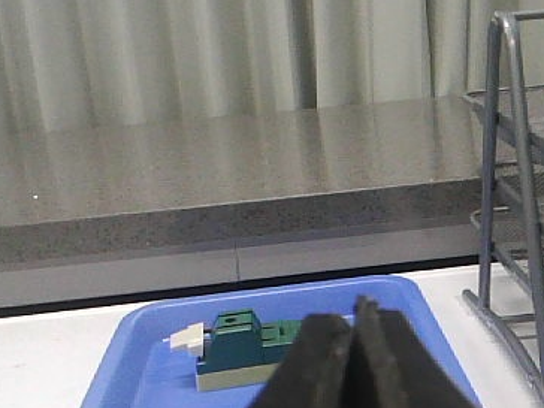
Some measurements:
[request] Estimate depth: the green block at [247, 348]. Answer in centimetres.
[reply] About 55.2 centimetres from the camera.
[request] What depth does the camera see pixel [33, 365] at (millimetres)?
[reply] Pixel [33, 365] sits about 646 millimetres away.
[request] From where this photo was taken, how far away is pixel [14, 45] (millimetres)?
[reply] Maybe 1237 millimetres.
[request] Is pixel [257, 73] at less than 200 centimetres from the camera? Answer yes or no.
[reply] yes
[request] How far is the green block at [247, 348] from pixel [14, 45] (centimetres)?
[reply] Looks like 86.8 centimetres.
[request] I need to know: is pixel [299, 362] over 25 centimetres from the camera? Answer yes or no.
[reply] no
